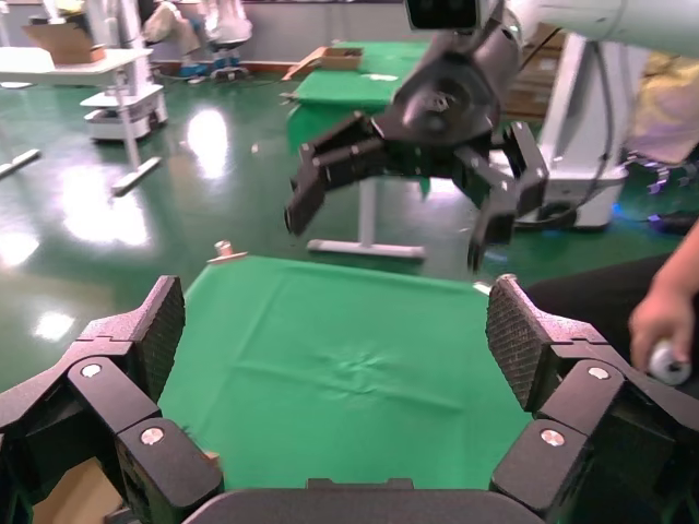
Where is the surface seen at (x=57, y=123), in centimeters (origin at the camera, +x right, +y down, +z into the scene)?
(-252.0, -119.5, 388.0)

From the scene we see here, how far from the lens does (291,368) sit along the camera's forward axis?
732 millimetres

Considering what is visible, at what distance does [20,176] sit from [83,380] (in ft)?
12.183

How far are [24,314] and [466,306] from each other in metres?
1.917

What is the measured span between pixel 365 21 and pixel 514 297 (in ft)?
17.519

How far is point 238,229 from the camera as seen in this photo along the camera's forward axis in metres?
2.569

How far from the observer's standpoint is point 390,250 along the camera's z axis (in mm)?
2350

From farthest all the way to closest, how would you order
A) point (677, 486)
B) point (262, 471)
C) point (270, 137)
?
point (270, 137) > point (262, 471) > point (677, 486)

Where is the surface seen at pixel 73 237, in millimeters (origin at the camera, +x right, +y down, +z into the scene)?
(-1490, -133, 2437)

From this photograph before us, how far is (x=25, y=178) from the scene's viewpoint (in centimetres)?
299.7

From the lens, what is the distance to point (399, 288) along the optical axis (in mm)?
913

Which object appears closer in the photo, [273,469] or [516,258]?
[273,469]

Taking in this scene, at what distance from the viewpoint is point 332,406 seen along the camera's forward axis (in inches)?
26.69

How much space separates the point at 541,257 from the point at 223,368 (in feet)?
6.782

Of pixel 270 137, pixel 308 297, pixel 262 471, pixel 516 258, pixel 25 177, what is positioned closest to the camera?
pixel 262 471

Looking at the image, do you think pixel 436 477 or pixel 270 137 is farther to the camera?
pixel 270 137

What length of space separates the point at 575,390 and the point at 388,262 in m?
2.257

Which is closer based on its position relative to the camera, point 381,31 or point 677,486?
point 677,486

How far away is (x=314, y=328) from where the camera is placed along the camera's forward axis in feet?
2.653

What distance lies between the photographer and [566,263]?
2402 millimetres

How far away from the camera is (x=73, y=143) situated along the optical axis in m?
3.523

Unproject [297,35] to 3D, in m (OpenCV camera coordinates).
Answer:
(-0.562, -2.416, 5.046)

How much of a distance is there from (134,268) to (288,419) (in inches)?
73.12
